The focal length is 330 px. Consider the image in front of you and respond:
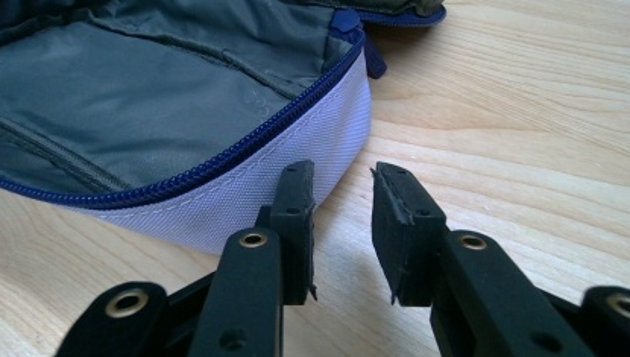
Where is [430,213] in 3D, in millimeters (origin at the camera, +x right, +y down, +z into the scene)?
(25, 8, 72)

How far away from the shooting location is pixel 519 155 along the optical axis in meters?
0.143

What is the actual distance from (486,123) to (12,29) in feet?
0.908

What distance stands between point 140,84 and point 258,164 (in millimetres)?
131

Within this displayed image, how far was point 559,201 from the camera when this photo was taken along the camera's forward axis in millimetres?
130

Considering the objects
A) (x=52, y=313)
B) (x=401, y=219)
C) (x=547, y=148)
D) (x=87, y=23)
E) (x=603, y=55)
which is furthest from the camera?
(x=87, y=23)

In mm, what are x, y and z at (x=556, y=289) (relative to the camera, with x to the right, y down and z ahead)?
(83, 38, 111)

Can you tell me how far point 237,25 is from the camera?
0.176 m

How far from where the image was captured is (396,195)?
0.082 metres

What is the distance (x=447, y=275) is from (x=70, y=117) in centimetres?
18.4

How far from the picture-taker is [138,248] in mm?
128

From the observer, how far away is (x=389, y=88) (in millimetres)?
172

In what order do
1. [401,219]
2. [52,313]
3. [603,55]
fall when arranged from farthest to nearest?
1. [603,55]
2. [52,313]
3. [401,219]

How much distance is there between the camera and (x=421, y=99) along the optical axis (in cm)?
16.6

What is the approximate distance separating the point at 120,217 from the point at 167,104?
0.307 feet

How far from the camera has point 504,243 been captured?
0.121 metres

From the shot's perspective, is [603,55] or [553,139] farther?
[603,55]

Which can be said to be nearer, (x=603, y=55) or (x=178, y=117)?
(x=178, y=117)

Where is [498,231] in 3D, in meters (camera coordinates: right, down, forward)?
(0.070, 0.020, 0.124)

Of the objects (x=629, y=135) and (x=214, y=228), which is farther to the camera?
(x=629, y=135)

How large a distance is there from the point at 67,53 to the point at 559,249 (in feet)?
0.876

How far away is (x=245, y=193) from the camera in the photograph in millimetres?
82

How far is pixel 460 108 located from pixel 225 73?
0.397ft
